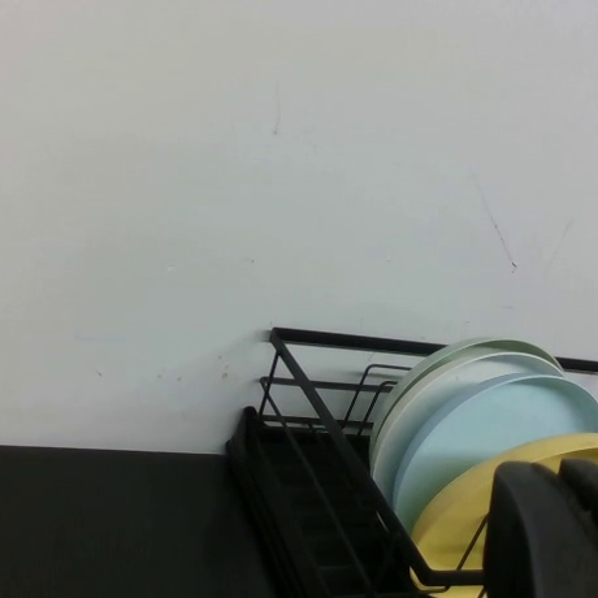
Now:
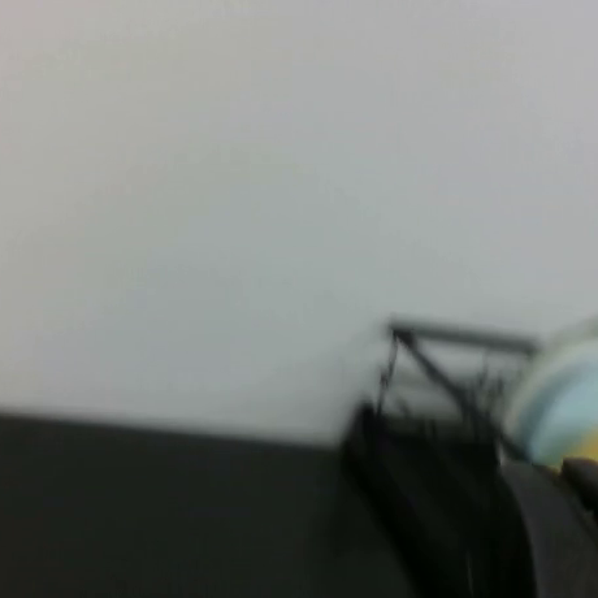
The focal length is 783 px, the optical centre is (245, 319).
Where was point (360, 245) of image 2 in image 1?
[242, 255]
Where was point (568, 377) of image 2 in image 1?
[441, 401]
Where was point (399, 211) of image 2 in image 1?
[282, 221]
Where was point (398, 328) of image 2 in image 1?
[281, 336]
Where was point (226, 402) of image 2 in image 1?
[103, 412]
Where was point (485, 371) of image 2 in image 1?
[368, 373]
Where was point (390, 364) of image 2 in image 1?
[271, 368]
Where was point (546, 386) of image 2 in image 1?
[419, 408]
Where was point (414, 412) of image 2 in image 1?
[296, 415]
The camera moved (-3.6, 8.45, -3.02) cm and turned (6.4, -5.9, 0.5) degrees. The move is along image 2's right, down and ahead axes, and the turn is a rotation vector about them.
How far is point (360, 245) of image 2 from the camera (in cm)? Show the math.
In image 1: (242, 255)
Lens distortion: small
With the camera's turn undone = (242, 255) rotated by (-6.4, 5.9, -0.5) degrees = (323, 342)
Disparity in y = 342 - 245 = 97 px
Pixels from centre = 342 - 319 = 23 px
Depth = (focal length · move down - pixels from centre · move ahead) / disparity = (783 · 8.45 - 23 · (-3.02)) / 97 = (6616.35 - (-69.46)) / 97 = 6685.81 / 97 = 68.9 cm
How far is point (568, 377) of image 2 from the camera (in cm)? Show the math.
In image 1: (441, 401)
Lens distortion: small
With the camera's turn undone = (441, 401) rotated by (-6.4, 5.9, -0.5) degrees = (535, 493)
Disparity in y = 493 - 377 = 116 px
Pixels from centre = 493 - 319 = 174 px
Depth = (focal length · move down - pixels from centre · move ahead) / disparity = (783 · 8.45 - 174 · (-3.02)) / 116 = (6616.35 - (-525.48)) / 116 = 7141.83 / 116 = 61.6 cm
